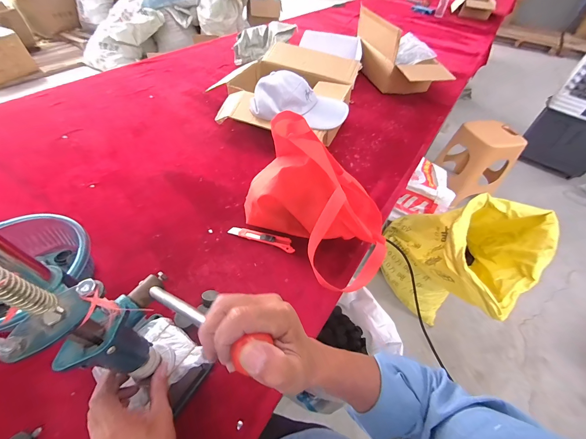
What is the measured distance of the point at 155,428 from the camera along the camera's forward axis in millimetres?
302

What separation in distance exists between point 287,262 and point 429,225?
71.0 cm

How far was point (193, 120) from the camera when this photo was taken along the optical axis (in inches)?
34.66

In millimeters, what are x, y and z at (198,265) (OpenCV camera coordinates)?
(-203, 99, 540)

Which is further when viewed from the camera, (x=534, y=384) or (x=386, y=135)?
(x=534, y=384)

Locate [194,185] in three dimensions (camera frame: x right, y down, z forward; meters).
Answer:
(-0.271, -0.092, 0.691)

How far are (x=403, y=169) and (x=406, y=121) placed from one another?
11.12 inches

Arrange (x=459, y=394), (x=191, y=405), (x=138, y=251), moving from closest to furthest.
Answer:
(x=459, y=394) < (x=191, y=405) < (x=138, y=251)

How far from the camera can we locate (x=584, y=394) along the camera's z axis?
1027mm

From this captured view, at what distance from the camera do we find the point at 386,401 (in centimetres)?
30.4

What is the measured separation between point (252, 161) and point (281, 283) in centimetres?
40.3

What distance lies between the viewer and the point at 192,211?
0.636 meters

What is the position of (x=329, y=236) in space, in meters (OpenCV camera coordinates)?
(0.079, 0.037, 0.551)

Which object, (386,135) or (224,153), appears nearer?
(224,153)

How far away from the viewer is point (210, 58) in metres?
1.204

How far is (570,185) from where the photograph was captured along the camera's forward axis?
1.919m

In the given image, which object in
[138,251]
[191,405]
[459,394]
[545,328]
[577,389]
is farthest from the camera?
[545,328]

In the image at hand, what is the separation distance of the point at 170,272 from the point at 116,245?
0.145m

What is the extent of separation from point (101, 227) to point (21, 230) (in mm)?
124

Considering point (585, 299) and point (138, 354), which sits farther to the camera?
point (585, 299)

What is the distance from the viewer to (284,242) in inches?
22.88

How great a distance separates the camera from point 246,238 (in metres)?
0.586

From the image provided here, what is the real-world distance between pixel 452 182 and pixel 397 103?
3.727 feet
